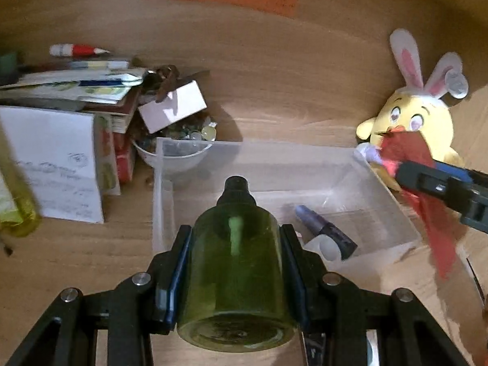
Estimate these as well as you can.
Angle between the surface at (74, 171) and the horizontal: 89 deg
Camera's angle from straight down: 48 deg
